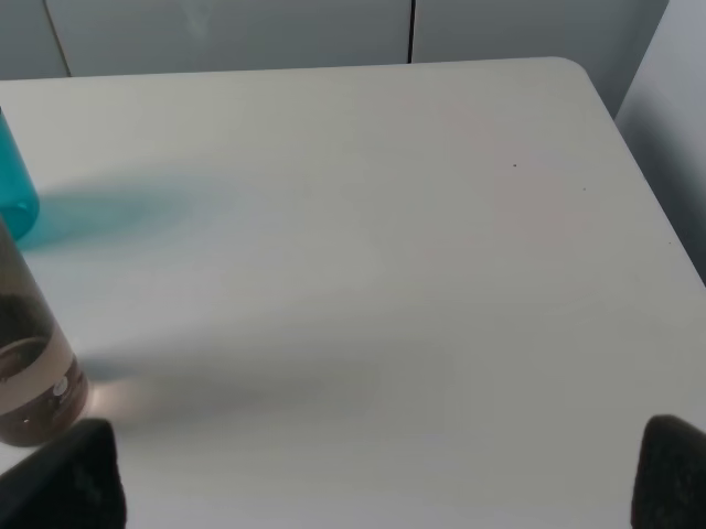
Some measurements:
(1) The bottle at pixel (28,363), left or right of the fingertips, and how much (cm)? Use a full sentence.
Solution: The lateral move that lines the hand up with the bottle at pixel (28,363) is 16.1 cm left.
(2) The teal cup at pixel (14,187), left or right of the fingertips, and how much (cm)? Use a full sentence.
Solution: The lateral move that lines the hand up with the teal cup at pixel (14,187) is 23.5 cm left.
(3) What distance along the pointing axis separates the jaws from the bottle at pixel (28,363) (cm)? Use a full sentence.
Solution: Along where the gripper points, the separation between its tips and the bottle at pixel (28,363) is 20.2 cm.
(4) Still short of the teal cup at pixel (14,187) after the jaws advance 70 cm straight ahead?
Solution: no
